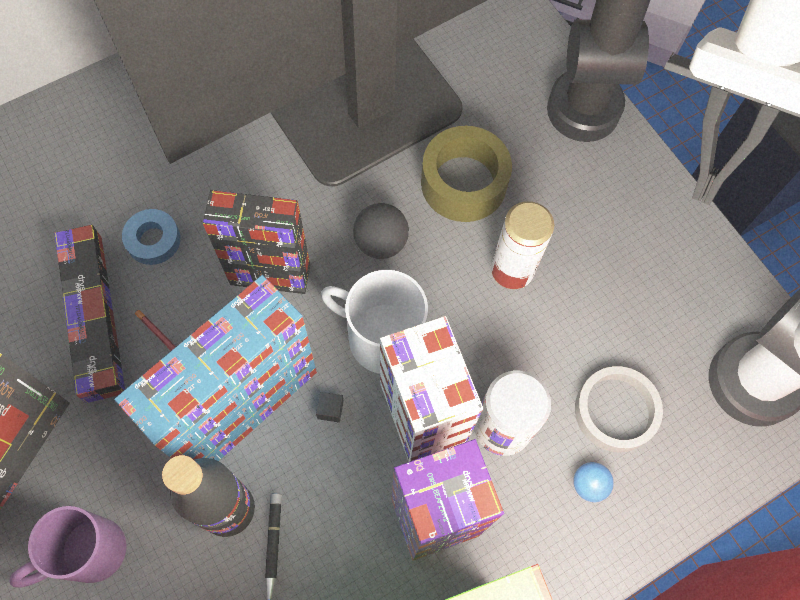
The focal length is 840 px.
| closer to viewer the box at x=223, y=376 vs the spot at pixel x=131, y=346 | box at x=223, y=376 |
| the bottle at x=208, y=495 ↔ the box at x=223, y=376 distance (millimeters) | 107 |
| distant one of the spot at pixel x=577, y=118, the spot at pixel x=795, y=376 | spot at pixel x=577, y=118 |
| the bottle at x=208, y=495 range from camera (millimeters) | 755 |
